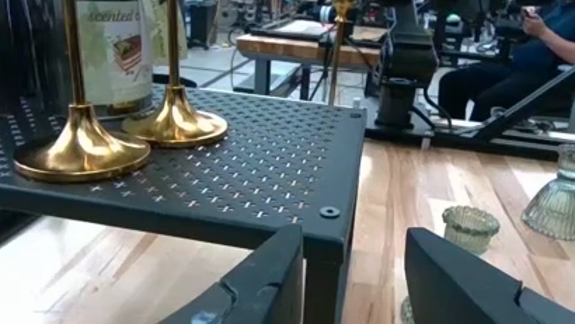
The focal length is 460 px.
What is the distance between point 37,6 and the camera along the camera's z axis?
0.312 metres

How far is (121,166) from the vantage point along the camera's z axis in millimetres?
259

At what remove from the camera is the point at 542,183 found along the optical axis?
0.699 m

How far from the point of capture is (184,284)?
17.18 inches

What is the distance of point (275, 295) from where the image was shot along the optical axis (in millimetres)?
71

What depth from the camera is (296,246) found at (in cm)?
9.3

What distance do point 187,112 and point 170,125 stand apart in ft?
0.054

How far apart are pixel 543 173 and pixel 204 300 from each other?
31.59 inches

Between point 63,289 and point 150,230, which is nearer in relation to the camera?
point 150,230

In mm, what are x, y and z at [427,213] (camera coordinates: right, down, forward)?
(182, 68, 579)

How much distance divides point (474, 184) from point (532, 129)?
0.903 ft

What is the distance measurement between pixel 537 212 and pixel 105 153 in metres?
0.523

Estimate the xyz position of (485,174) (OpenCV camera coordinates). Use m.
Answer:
(0.321, 0.021, 0.715)

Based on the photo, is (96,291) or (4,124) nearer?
(4,124)

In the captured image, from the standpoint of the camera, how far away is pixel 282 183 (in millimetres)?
260

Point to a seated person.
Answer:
(564,18)

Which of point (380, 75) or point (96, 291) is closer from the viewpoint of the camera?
point (96, 291)

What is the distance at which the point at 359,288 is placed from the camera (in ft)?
1.416
